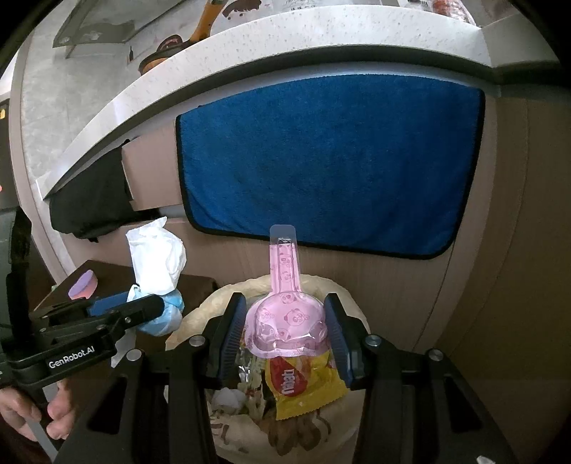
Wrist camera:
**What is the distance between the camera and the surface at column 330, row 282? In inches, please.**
10.6

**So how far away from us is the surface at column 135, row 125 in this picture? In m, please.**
0.263

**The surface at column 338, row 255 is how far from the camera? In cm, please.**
28.0

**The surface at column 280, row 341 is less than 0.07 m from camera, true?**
no

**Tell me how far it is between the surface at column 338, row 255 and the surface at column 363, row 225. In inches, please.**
2.2

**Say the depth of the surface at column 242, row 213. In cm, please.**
27.7

